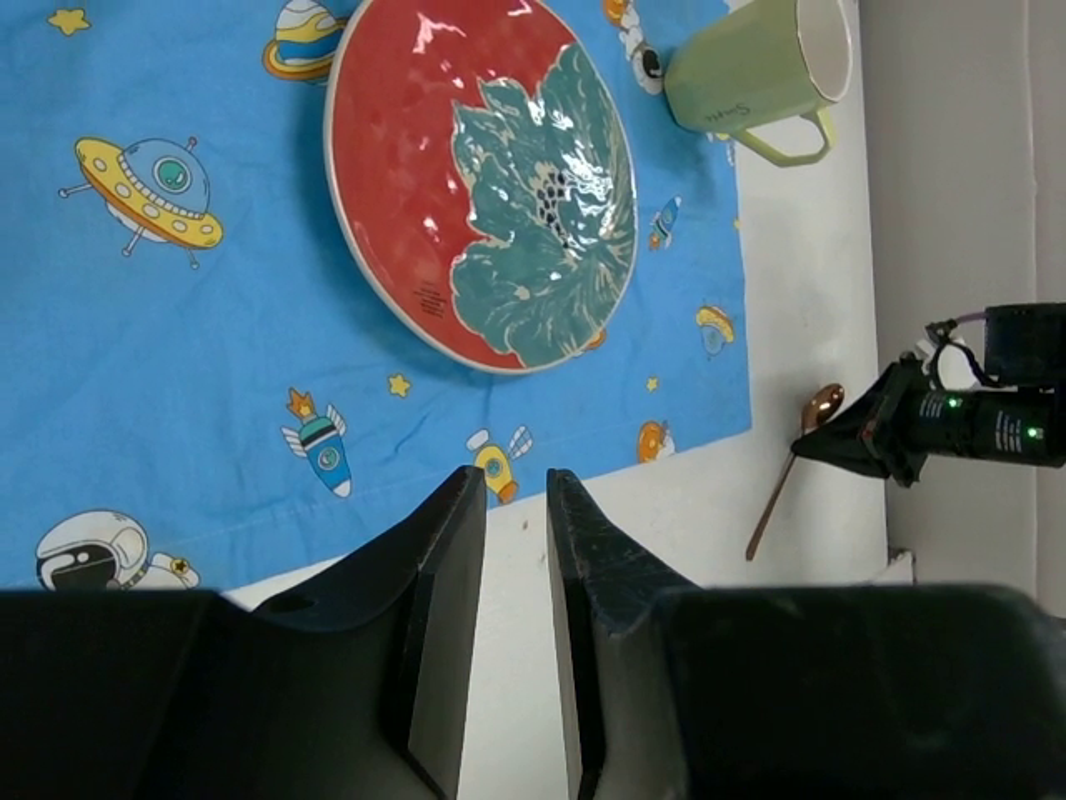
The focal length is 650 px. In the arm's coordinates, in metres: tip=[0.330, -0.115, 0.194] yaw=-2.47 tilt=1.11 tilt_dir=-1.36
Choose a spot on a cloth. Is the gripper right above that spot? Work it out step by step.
Cloth: pixel (224, 415)
Spot straight below the gripper: (250, 460)
Offset right in the picture ≈ -0.011 m
Offset up in the picture ≈ 0.019 m
Picture right, in the arm's axes = (cos(yaw), sin(yaw)) = (cos(-2.47), sin(-2.47)) = (-0.783, -0.622)
Picture up, in the arm's axes = (-sin(yaw), cos(yaw)) = (0.622, -0.783)
Move = offset right · picture right + offset up · picture up = -0.011 · (-0.783, -0.622) + 0.019 · (0.622, -0.783) = (0.020, -0.008) m
Goal = tip + move = (0.330, -0.115) + (0.020, -0.008) = (0.350, -0.123) m
Distance to move = √(0.020² + (-0.008)²) = 0.022 m
Lined up (within 0.02 m)? 0.022 ≥ 0.02, so no
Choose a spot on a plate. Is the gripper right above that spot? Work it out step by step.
Plate: pixel (478, 165)
Spot straight below the gripper: (250, 460)
Offset right in the picture ≈ 0.116 m
Offset up in the picture ≈ 0.159 m
Picture right, in the arm's axes = (cos(yaw), sin(yaw)) = (cos(-2.47), sin(-2.47)) = (-0.783, -0.622)
Picture up, in the arm's axes = (-sin(yaw), cos(yaw)) = (0.622, -0.783)
Move = offset right · picture right + offset up · picture up = 0.116 · (-0.783, -0.622) + 0.159 · (0.622, -0.783) = (0.008, -0.197) m
Goal = tip + move = (0.330, -0.115) + (0.008, -0.197) = (0.338, -0.312) m
Distance to move = √(0.008² + (-0.197)²) = 0.197 m
Lined up (within 0.02 m)? 0.197 ≥ 0.02, so no
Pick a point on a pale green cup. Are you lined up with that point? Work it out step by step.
Pale green cup: pixel (772, 62)
Spot straight below the gripper: (250, 460)
Offset right in the picture ≈ 0.292 m
Offset up in the picture ≈ 0.250 m
Picture right, in the arm's axes = (cos(yaw), sin(yaw)) = (cos(-2.47), sin(-2.47)) = (-0.783, -0.622)
Picture up, in the arm's axes = (-sin(yaw), cos(yaw)) = (0.622, -0.783)
Move = offset right · picture right + offset up · picture up = 0.292 · (-0.783, -0.622) + 0.250 · (0.622, -0.783) = (-0.073, -0.377) m
Goal = tip + move = (0.330, -0.115) + (-0.073, -0.377) = (0.257, -0.492) m
Distance to move = √((-0.073)² + (-0.377)²) = 0.384 m
Lined up (within 0.02 m)? 0.384 ≥ 0.02, so no
